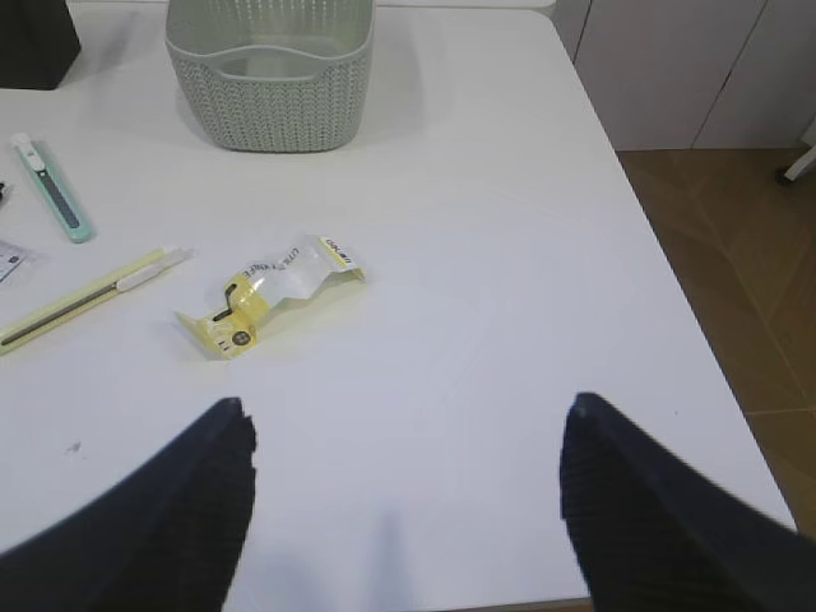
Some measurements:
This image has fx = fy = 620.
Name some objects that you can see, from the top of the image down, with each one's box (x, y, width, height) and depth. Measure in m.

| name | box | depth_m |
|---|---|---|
| gray plastic basket | [167, 0, 207, 152] | 0.575 |
| black box | [0, 0, 80, 89] | 0.516 |
| teal utility knife | [11, 134, 82, 108] | 0.458 |
| clear plastic packet | [176, 236, 189, 122] | 0.388 |
| clear plastic packet | [0, 240, 43, 52] | 0.410 |
| yellow pen | [0, 249, 191, 105] | 0.408 |

